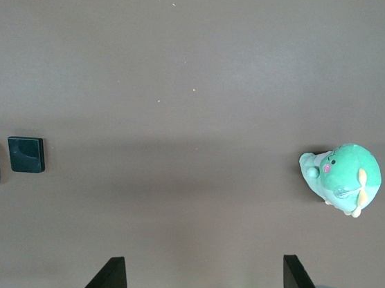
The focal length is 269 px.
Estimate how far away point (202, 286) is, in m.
0.72
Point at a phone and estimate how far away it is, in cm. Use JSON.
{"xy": [26, 154], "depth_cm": 62.5}
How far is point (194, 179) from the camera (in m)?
0.65
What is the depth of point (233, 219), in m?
0.67
